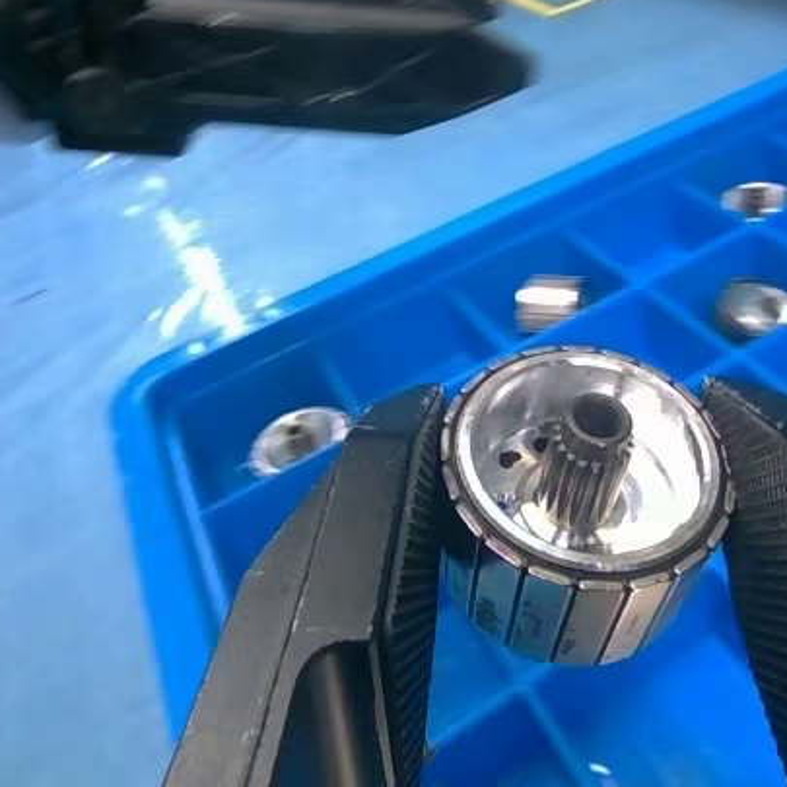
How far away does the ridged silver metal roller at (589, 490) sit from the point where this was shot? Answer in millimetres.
81 mm
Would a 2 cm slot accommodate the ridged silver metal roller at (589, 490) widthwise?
no
